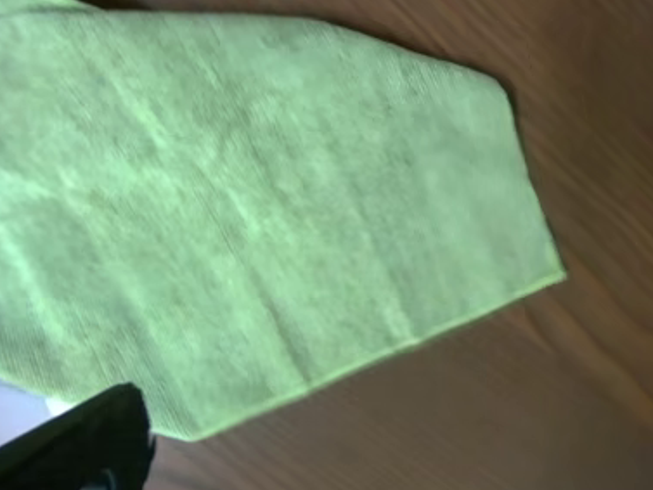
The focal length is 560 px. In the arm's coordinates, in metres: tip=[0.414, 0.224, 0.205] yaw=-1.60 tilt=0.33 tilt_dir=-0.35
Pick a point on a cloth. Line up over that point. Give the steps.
Cloth: pixel (215, 194)
Where the gripper would land: (370, 238)
Error right in the image ~ -0.080 m
Error up in the image ~ 0.024 m
Image right, in the arm's axes = (cos(yaw), sin(yaw)) = (cos(-1.60), sin(-1.60)) = (-0.029, -1.000)
Image up, in the arm's axes = (-sin(yaw), cos(yaw)) = (1.000, -0.029)
Move = error right * image right + error up * image up = -0.080 * (-0.029, -1.000) + 0.024 * (1.000, -0.029) = (0.026, 0.079) m
Target = tip + move = (0.414, 0.224) + (0.026, 0.079) = (0.440, 0.303) m
Distance to move = sqrt(0.026**2 + 0.079**2) = 0.083 m
Lined up before the move (within 0.02 m)? 0.083 >= 0.02, so no
